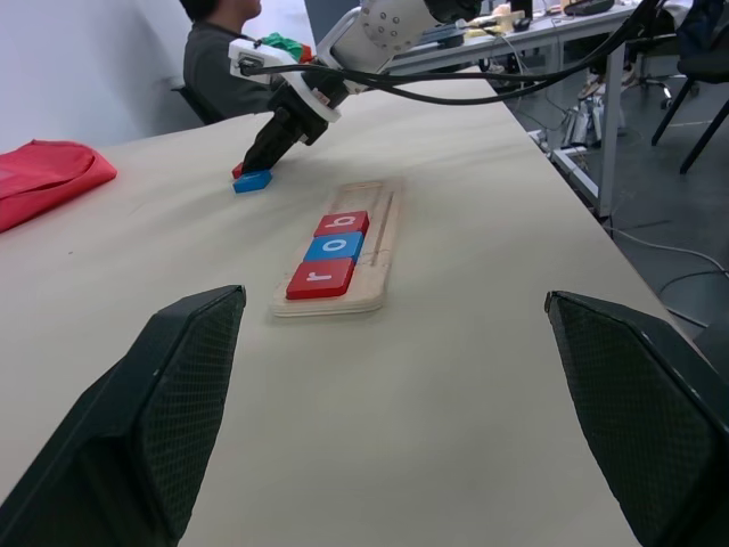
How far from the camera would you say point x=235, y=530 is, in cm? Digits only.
9.9
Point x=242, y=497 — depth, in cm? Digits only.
10.6
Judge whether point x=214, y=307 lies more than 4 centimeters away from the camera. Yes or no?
yes
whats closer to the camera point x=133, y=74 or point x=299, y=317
point x=299, y=317
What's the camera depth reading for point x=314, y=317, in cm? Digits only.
20.8
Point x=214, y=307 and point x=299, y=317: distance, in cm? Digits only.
13.0
